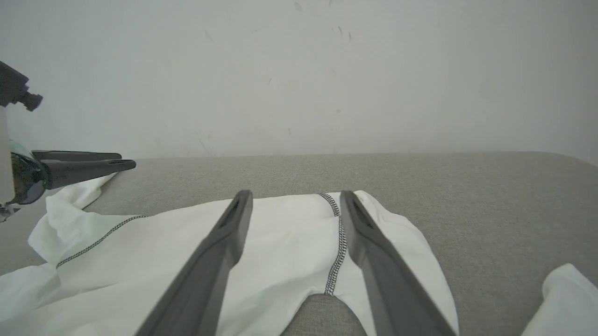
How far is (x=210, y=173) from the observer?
1.384 feet

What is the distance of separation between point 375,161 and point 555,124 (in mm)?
423

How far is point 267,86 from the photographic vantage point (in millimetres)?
530

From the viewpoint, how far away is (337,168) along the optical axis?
385 millimetres

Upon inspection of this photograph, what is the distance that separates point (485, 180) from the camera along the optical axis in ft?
1.05

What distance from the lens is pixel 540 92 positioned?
17.07 inches

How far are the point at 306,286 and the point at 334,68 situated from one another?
17.41 inches

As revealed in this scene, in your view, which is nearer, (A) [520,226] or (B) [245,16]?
(A) [520,226]

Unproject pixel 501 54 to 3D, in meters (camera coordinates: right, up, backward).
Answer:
(0.378, 0.244, -0.414)

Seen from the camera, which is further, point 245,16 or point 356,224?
point 245,16

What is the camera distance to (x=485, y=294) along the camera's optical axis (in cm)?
19.2

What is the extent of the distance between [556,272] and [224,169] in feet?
1.49

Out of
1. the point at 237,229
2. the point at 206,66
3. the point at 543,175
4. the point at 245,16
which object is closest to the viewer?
the point at 237,229

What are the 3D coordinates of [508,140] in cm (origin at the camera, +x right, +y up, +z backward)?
(46.1, 9.9, -49.6)

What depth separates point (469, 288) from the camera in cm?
19.8

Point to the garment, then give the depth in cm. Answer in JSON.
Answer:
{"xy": [289, 262], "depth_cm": 22.0}

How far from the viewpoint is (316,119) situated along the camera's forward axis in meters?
0.56

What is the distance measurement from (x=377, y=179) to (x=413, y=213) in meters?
0.08
